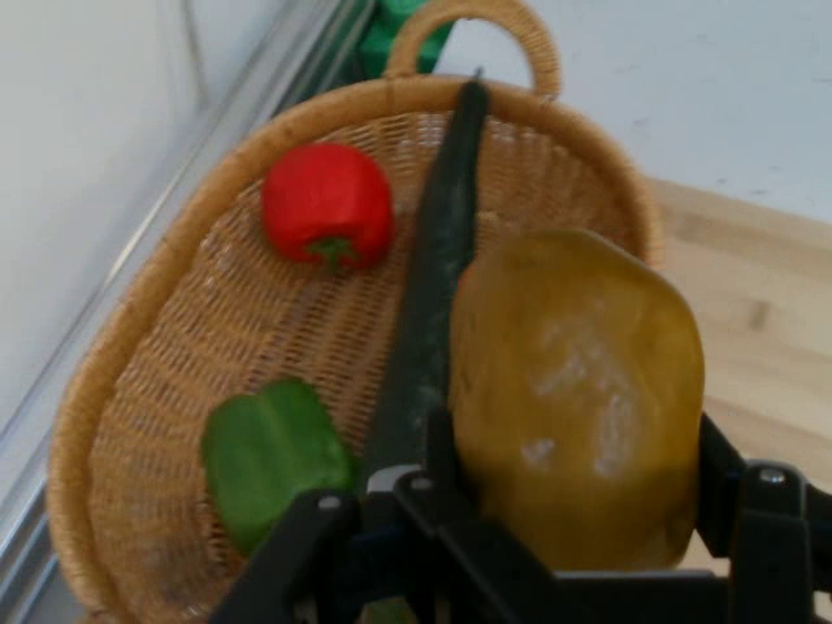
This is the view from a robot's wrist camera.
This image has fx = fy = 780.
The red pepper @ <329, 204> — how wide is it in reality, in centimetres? The width across the red pepper @ <329, 204> works out to 7.6 centimetres.
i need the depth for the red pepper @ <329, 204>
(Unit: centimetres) The red pepper @ <329, 204> sits 44.1 centimetres from the camera.
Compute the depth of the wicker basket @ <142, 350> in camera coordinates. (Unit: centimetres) Relative to the camera, the wicker basket @ <142, 350> sits at a depth of 42.3 centimetres.
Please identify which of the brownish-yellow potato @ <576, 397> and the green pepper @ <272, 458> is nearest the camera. The nearer to the camera, of the brownish-yellow potato @ <576, 397> and the green pepper @ <272, 458>, is the brownish-yellow potato.
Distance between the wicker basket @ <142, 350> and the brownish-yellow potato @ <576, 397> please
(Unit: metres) As the crow flies, the wicker basket @ <142, 350> to the brownish-yellow potato @ <576, 397> is 0.329 metres.
